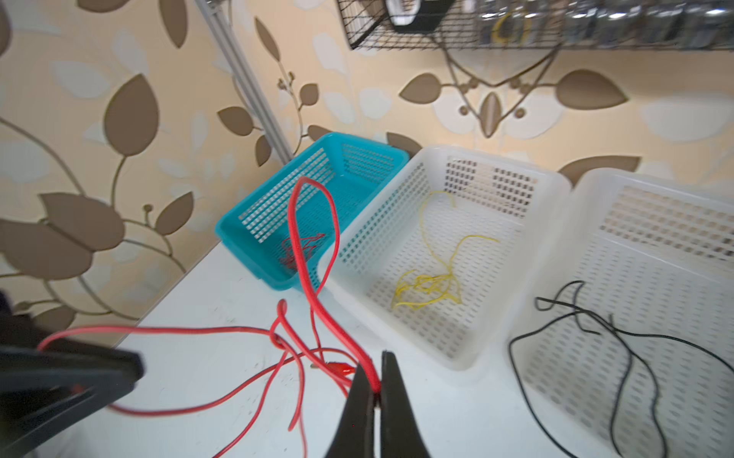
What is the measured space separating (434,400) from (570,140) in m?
0.41

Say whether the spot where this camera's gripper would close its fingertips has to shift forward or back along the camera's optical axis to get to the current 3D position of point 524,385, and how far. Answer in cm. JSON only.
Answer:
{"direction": "forward", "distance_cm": 14.8}

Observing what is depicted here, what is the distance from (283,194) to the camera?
23.51 inches

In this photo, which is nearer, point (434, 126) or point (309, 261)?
point (309, 261)

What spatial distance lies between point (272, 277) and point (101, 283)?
0.42 metres

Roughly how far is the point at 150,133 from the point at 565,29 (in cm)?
70.6

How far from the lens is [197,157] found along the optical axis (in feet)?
2.04

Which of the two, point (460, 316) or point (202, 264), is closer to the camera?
point (460, 316)

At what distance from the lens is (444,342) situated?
378 mm

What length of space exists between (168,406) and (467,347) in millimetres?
482

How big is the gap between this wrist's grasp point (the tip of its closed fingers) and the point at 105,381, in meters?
0.15

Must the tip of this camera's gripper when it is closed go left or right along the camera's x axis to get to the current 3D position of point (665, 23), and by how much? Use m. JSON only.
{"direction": "right", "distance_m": 0.197}

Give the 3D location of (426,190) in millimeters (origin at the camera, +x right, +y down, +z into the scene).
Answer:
(106, -62, 541)

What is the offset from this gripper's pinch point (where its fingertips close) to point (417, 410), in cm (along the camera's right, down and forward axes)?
(5.5, 18.3, 24.5)

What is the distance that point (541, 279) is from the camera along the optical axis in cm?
31.3

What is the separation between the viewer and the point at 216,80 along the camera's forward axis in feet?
2.03

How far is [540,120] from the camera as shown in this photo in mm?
401

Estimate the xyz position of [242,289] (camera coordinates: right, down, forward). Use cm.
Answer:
(-27.6, 13.1, 53.0)

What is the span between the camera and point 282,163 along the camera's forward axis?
83.1cm

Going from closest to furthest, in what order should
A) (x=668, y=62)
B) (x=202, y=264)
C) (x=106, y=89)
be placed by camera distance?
(x=668, y=62)
(x=106, y=89)
(x=202, y=264)

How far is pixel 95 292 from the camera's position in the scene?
522mm

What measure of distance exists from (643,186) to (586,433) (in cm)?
32.5

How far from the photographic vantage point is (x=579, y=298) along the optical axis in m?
0.37

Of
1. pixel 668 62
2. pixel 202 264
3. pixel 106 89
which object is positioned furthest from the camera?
pixel 202 264

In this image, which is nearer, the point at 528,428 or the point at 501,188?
the point at 528,428

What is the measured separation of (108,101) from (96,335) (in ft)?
1.46

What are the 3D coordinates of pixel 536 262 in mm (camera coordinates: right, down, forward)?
(196, 46, 315)
